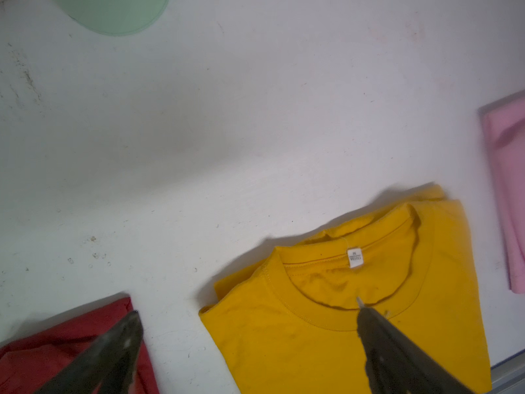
What is the Euclidean distance from the gripper fingertips to the yellow t-shirt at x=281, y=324?
(A) 247 millimeters
(B) 84 millimeters
(C) 49 millimeters
(D) 144 millimeters
-> D
Before grasping the red cloth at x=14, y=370, what lateral and vertical alignment move is needed?
(A) 196 millimeters right / 115 millimeters up
(B) 196 millimeters right / 115 millimeters down
(C) 196 millimeters left / 115 millimeters down
(D) 196 millimeters left / 115 millimeters up
-> C
camera to the red cloth distance pls
(A) 181 millimeters
(B) 102 millimeters
(C) 322 millimeters
-> A
